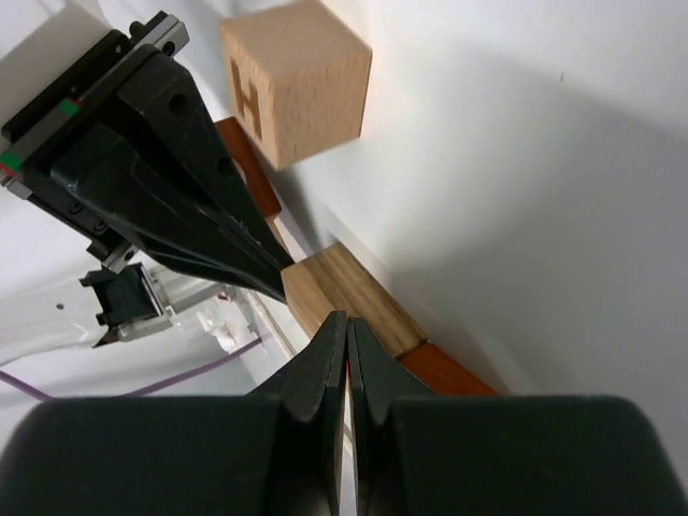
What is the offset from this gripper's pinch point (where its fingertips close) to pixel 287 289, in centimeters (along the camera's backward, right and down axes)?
(-3.1, -2.5, -1.0)

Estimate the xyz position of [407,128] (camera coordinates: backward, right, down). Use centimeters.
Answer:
(-10.8, 1.4, -3.4)

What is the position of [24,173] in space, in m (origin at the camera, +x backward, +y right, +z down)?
(-0.124, -0.097, -0.027)

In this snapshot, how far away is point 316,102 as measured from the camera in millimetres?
110

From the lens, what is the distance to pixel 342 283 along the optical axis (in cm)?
17.0

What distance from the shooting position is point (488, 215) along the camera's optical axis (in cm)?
9.7

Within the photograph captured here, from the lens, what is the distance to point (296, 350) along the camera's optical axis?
389 mm

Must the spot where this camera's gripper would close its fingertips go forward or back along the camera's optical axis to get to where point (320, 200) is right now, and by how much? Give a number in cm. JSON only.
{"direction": "forward", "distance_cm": 3.1}

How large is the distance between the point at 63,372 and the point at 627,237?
3.299 ft

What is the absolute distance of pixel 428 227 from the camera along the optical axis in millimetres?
120

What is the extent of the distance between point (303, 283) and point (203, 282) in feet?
1.282

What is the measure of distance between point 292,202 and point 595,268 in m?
0.157

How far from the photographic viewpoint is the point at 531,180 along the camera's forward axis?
0.082m

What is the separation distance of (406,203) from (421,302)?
0.121ft

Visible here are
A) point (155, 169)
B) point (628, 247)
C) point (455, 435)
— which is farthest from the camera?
point (155, 169)

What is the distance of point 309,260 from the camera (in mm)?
177

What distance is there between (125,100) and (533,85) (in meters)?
0.122

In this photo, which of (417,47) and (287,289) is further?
(287,289)

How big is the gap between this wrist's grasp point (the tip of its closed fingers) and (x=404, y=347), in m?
0.023

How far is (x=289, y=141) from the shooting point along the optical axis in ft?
0.377

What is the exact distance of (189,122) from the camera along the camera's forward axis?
0.150m

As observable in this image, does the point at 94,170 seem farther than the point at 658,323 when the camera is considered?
Yes

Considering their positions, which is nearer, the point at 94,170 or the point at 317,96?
the point at 317,96

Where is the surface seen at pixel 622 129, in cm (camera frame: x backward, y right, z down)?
(-6.4, 4.1, -2.0)

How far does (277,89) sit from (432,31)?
0.123ft

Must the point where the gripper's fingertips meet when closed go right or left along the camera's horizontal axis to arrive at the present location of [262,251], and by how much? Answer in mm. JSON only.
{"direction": "left", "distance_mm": 37}

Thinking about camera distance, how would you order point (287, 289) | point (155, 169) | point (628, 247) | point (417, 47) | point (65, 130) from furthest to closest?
1. point (287, 289)
2. point (155, 169)
3. point (65, 130)
4. point (417, 47)
5. point (628, 247)
